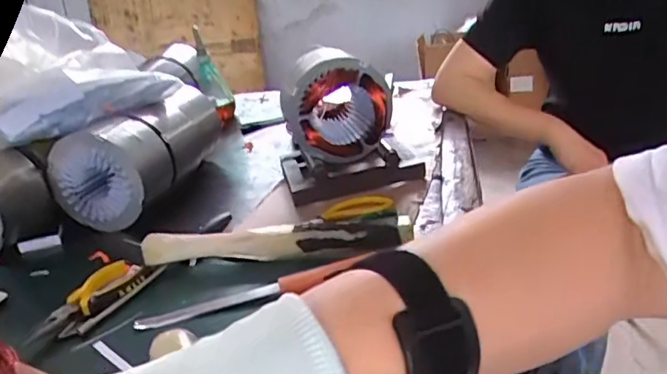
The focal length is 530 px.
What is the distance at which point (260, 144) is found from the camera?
1.150m

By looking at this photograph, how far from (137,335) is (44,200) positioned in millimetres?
368

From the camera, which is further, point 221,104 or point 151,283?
point 221,104

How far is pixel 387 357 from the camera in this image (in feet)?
0.630

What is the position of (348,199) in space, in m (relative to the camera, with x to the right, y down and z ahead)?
(0.022, 0.018, 0.773)

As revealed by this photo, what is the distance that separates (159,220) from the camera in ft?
3.039

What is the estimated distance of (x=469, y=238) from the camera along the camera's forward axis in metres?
0.235

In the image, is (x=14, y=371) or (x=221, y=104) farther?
(x=221, y=104)

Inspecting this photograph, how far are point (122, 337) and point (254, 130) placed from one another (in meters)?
0.768

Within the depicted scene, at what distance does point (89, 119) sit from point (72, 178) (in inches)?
3.89

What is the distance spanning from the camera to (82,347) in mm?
538

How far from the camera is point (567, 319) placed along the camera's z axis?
0.242 m

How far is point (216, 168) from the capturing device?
3.480 feet

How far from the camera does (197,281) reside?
0.634 m

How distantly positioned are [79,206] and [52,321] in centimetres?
27.4

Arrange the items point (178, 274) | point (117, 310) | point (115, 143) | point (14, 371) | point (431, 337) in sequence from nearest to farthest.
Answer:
point (431, 337) → point (14, 371) → point (117, 310) → point (178, 274) → point (115, 143)

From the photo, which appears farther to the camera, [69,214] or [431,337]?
[69,214]

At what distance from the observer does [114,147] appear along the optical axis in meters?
0.745

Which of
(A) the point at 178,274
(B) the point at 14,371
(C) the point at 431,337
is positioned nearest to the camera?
(C) the point at 431,337

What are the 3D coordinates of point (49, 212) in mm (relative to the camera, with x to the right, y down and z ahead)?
(-427, 38, 798)

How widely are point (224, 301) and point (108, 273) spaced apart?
0.542ft

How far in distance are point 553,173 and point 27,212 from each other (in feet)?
3.505

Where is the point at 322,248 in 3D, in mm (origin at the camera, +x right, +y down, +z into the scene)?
(-13, 75, 642)
